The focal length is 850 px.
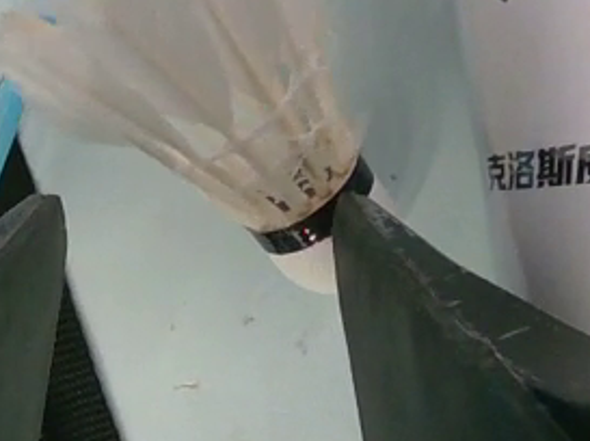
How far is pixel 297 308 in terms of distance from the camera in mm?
186

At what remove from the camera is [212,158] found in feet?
0.43

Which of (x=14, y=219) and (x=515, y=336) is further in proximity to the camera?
(x=14, y=219)

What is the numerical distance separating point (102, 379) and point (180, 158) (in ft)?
0.27

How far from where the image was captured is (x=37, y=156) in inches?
7.63

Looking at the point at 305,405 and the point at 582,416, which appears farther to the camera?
the point at 305,405

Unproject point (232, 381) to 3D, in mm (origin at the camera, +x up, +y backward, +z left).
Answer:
(-35, -190, 14)

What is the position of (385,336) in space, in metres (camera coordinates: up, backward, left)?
(-0.014, -0.110, -0.011)

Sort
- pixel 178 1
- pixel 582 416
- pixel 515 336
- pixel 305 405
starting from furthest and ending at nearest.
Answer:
pixel 305 405 → pixel 178 1 → pixel 515 336 → pixel 582 416

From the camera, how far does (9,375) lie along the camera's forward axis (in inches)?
4.19

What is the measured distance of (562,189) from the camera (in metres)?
0.12

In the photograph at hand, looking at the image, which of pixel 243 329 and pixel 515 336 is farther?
pixel 243 329

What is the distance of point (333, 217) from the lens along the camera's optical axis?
5.83 inches

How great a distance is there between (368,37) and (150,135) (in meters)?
0.07

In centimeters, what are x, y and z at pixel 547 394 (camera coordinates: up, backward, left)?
(-1.3, -6.9, -1.9)

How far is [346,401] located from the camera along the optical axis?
0.18m

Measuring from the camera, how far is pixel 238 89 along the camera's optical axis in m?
0.13

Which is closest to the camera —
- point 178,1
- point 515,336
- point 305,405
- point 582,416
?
point 582,416

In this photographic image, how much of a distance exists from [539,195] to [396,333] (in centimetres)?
3.6

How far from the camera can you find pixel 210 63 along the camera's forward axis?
126mm

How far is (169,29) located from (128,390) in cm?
9.9

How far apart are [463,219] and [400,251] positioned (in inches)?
2.58

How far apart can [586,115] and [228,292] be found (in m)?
0.09
